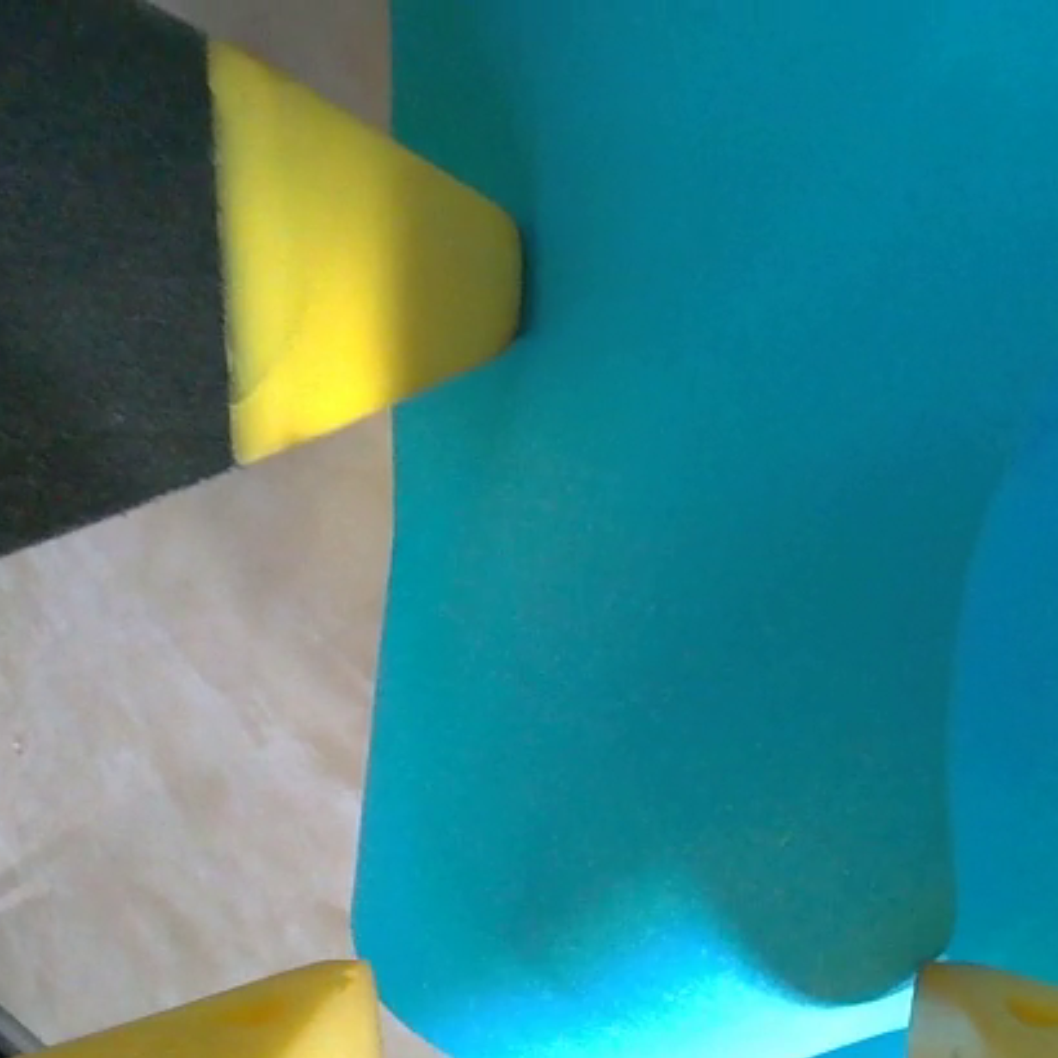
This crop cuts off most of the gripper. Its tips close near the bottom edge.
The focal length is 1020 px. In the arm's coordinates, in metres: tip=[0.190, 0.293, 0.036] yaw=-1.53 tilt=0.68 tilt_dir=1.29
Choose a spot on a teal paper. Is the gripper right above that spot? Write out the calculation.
Teal paper: at (654, 865)
Where the gripper would land: (763, 919)
Gap right in the picture ~ -0.014 m
Gap up in the picture ~ 0.002 m
Picture right, in the arm's axes = (cos(yaw), sin(yaw)) = (cos(-1.53), sin(-1.53)) = (0.041, -0.999)
Picture up, in the arm's axes = (-sin(yaw), cos(yaw)) = (0.999, 0.041)
Move = gap right * picture right + gap up * picture up = -0.014 * (0.041, -0.999) + 0.002 * (0.999, 0.041) = (0.001, 0.014) m
New position = tip + move = (0.190, 0.293) + (0.001, 0.014) = (0.191, 0.307) m
Length of the move = sqrt(0.001**2 + 0.014**2) = 0.014 m
Lined up (within 0.02 m)? 0.014 < 0.02, so yes
